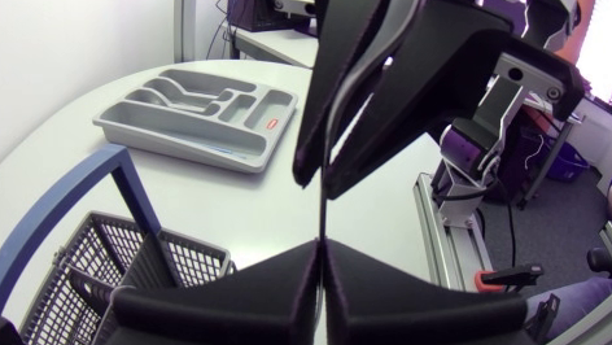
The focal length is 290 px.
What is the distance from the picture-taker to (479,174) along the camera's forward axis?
326mm

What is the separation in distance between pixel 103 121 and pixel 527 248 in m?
1.919

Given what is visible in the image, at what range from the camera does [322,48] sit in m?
0.086

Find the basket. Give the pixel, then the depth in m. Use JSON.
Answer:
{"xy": [88, 283], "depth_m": 0.185}

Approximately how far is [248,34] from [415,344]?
1.375m

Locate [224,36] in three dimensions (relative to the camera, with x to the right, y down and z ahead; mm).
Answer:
(-443, -726, 1423)

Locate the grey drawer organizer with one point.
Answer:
(199, 114)

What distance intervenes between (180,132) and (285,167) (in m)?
0.220

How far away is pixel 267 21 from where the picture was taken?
125.2 centimetres

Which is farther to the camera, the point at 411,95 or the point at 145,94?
the point at 145,94

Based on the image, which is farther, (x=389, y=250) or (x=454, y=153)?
(x=389, y=250)

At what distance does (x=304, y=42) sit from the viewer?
3.872 ft

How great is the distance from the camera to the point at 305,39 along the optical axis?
1228 millimetres

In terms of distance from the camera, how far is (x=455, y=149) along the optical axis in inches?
13.68

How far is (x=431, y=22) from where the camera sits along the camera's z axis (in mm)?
81

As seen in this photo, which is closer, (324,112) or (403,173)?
(324,112)

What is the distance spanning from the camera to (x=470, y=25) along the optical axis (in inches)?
3.02

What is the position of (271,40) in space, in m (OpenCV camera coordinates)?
(-0.150, -0.556, 1.154)

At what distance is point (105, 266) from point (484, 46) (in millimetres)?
343
